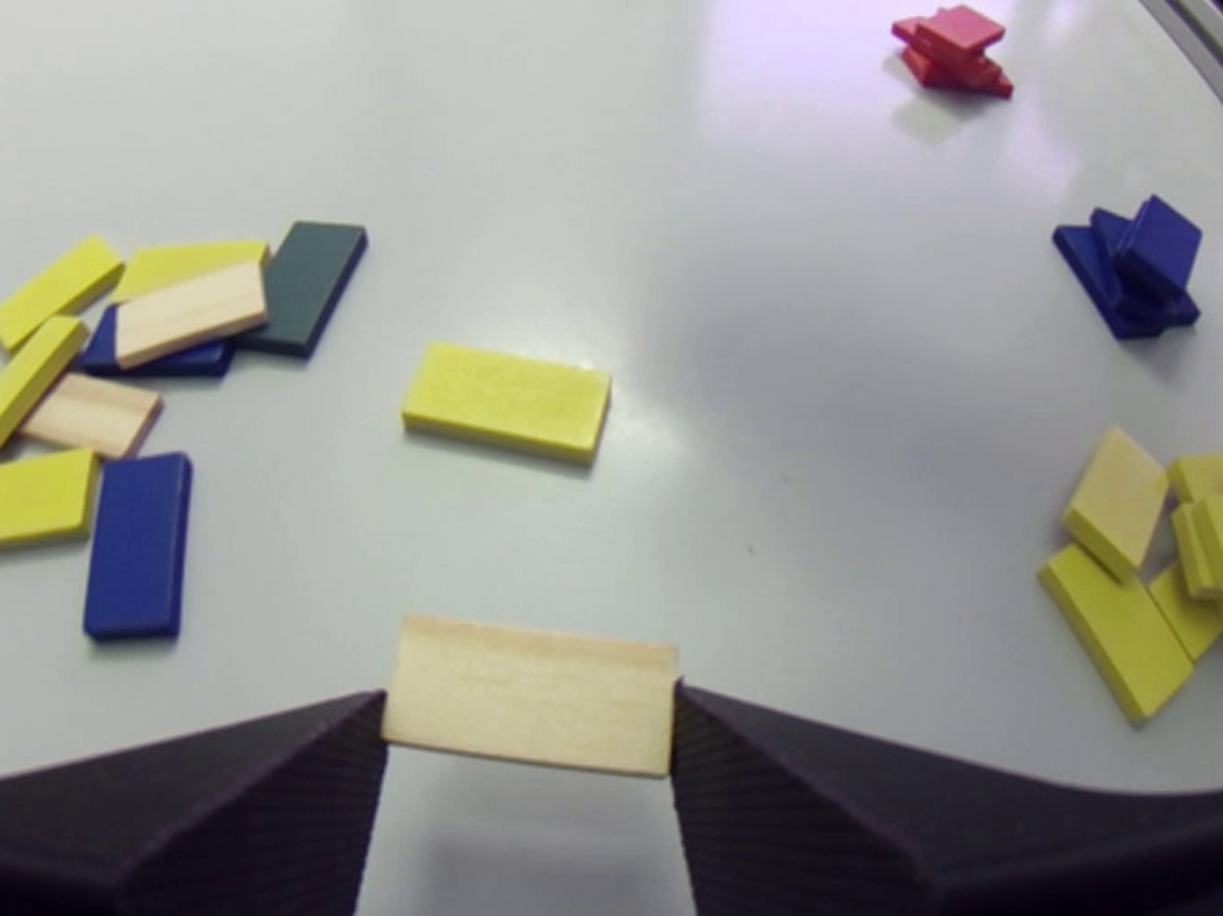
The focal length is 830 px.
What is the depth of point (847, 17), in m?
0.278
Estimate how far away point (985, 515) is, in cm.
16.3
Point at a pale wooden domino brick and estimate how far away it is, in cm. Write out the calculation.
Location: (529, 695)
Edge pixels: (524, 761), (539, 631)
Span in pixels = √((539 − 524)² + (761 − 631)²) = 131 px
Actual span ≈ 2.4 cm
Depth = focal length × actual span / span in pixels = 830 × 2.4 / 131 = 15.2 cm
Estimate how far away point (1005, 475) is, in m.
0.167
